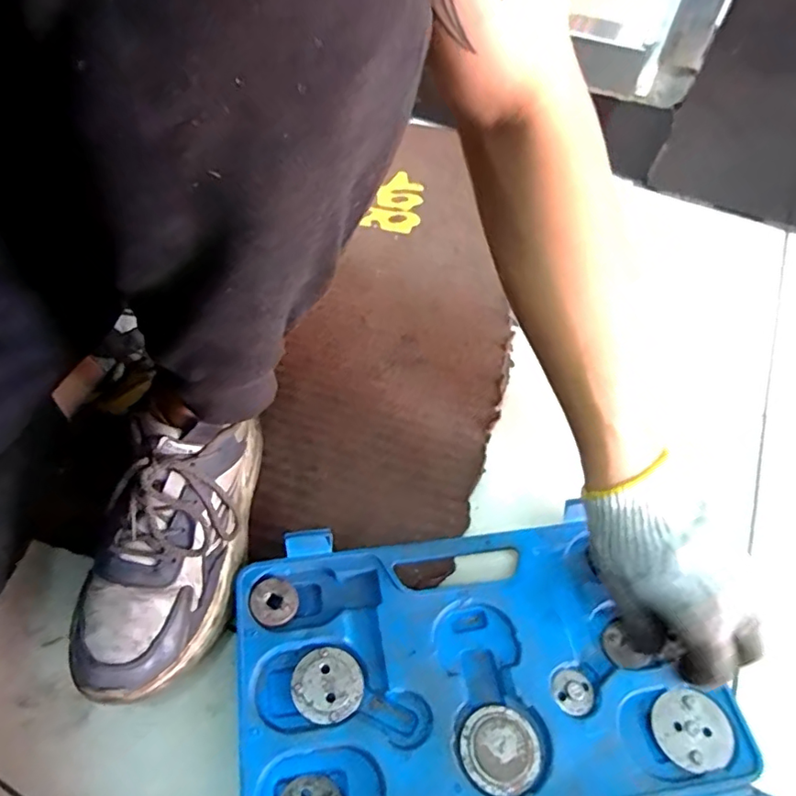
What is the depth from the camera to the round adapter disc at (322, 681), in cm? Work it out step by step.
Opposite edges: (327, 646), (327, 726)
Real size across the line of sight ≈ 5.6 cm
Size in pixels = 726 − 646 = 80 px
Focal length ≈ 560 px
Distance from the camera = focal length × real size ÷ size in pixels = 560 × 5.6 ÷ 80 = 39.2 cm
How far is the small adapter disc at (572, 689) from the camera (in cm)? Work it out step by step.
Opposite edges: (573, 667), (573, 717)
Real size across the line of sight ≈ 3.6 cm
Size in pixels = 717 − 667 = 50 px
Distance from the camera = focal length × real size ÷ size in pixels = 560 × 3.6 ÷ 50 = 40.3 cm
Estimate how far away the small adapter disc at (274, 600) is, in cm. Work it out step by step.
Opposite edges: (274, 577), (274, 629)
Real size across the line of sight ≈ 4.0 cm
Size in pixels = 629 − 577 = 52 px
Distance from the camera = focal length × real size ÷ size in pixels = 560 × 4.0 ÷ 52 = 43.1 cm
